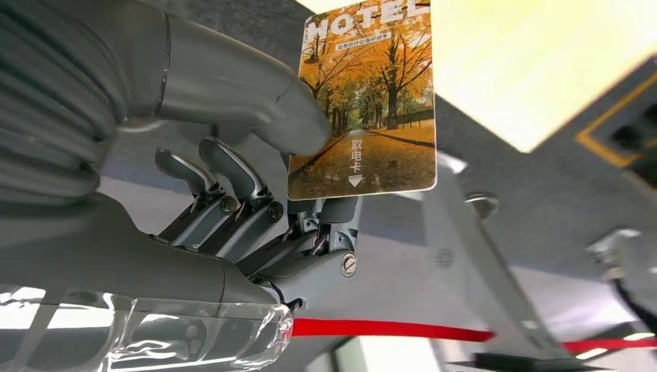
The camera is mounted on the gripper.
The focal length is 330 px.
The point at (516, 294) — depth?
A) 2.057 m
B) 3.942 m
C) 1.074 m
C
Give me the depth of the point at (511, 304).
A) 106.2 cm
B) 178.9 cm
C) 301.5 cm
A
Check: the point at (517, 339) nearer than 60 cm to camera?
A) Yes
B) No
B
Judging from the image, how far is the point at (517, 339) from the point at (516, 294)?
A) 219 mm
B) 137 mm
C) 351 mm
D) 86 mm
B
